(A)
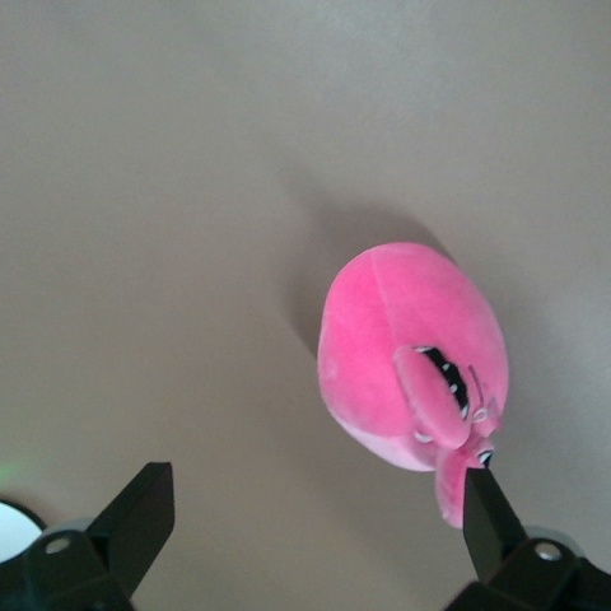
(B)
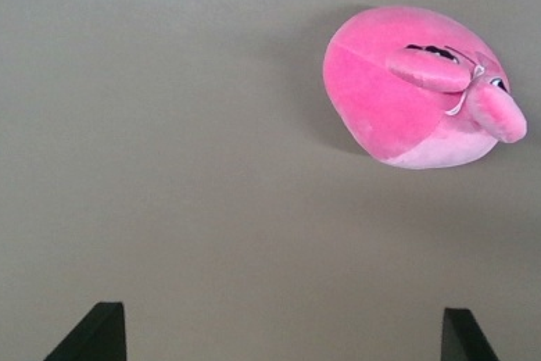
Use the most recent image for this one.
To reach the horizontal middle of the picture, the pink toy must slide left.
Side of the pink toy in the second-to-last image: right.
